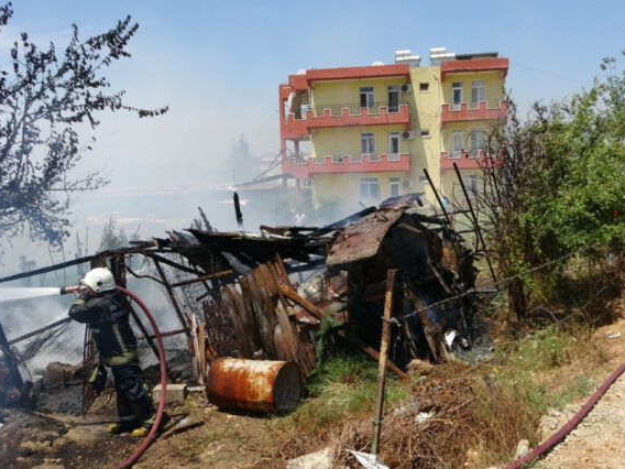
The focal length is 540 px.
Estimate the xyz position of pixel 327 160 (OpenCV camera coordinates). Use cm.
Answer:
(96, -476, 3436)

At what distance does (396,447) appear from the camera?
15.5ft

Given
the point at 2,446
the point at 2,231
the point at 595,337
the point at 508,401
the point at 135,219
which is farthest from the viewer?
the point at 135,219

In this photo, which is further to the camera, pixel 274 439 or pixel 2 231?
pixel 2 231

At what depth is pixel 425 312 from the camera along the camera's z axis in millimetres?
7684

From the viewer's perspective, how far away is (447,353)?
7669mm

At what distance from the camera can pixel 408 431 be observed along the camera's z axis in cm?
480

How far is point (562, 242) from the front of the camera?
25.3 feet

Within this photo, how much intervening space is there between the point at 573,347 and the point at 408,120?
28.1 metres

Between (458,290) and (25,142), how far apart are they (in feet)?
23.2

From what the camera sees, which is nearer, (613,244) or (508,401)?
(508,401)

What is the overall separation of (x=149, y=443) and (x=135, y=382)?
83 centimetres

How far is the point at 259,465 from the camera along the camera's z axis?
537 centimetres

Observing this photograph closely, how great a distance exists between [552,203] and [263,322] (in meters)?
4.49

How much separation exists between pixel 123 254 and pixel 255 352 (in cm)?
231

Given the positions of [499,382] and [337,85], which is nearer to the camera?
[499,382]

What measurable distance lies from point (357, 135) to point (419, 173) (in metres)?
4.88

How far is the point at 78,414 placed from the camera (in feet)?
23.8

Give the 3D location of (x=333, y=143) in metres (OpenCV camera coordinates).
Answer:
(1.41, -5.92, 34.98)

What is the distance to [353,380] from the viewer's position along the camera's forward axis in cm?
717

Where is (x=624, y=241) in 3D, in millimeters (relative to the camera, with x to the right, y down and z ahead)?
(4606, 105, 7809)

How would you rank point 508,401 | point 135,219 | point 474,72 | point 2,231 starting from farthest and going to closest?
1. point 135,219
2. point 474,72
3. point 2,231
4. point 508,401

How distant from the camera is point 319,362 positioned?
730cm
